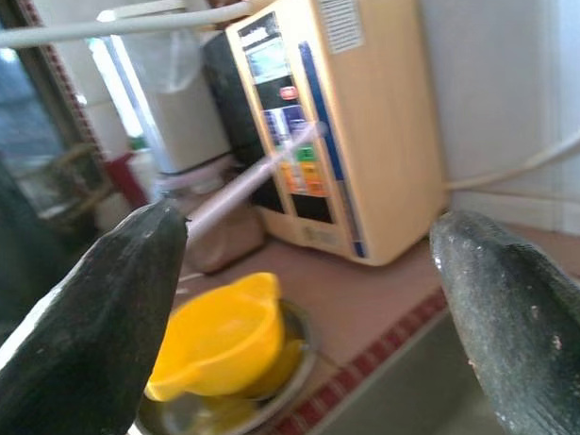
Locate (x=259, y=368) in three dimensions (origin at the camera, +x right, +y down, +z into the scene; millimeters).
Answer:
(-23, 116, 293)

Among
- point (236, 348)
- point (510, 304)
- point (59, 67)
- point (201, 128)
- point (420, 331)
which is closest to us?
point (510, 304)

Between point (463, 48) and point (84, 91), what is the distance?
2.455ft

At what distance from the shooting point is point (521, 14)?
33.0 cm

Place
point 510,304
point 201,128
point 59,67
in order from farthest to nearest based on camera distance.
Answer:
point 59,67 → point 201,128 → point 510,304

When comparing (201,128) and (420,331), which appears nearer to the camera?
(420,331)

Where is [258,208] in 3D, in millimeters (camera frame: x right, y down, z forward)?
(-44, -14, 534)

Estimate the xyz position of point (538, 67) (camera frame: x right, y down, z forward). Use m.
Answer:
(0.225, -0.136, 0.335)

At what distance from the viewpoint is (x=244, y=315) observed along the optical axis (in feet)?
1.163

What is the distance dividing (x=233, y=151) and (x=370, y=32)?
25.4 centimetres

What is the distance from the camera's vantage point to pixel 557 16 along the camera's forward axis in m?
0.310

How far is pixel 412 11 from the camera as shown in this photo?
1.220 ft

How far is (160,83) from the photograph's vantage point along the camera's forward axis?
47.6 centimetres

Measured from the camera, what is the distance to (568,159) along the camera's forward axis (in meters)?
0.347

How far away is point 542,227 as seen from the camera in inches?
15.51

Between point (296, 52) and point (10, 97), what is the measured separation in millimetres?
770

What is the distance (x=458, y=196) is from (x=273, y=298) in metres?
0.269

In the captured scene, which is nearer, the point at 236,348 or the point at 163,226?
the point at 163,226

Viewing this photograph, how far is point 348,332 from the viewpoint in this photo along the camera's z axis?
34.9 centimetres

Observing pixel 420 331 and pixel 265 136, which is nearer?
pixel 420 331

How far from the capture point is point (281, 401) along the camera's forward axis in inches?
10.50

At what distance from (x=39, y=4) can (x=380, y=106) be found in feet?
2.469

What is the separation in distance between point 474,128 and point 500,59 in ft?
0.241
